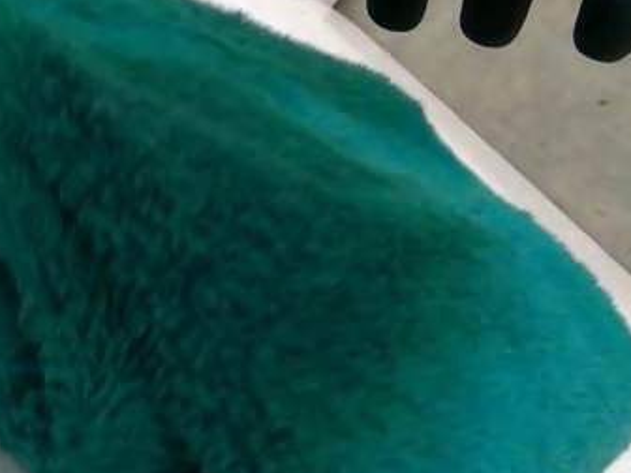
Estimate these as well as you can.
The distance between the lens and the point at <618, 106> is 73 cm.
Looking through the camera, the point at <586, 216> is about 73 cm away.
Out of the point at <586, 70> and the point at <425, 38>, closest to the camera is the point at <586, 70>.
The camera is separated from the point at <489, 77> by 82 cm.
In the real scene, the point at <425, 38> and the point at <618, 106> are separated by 24 cm, point to point.
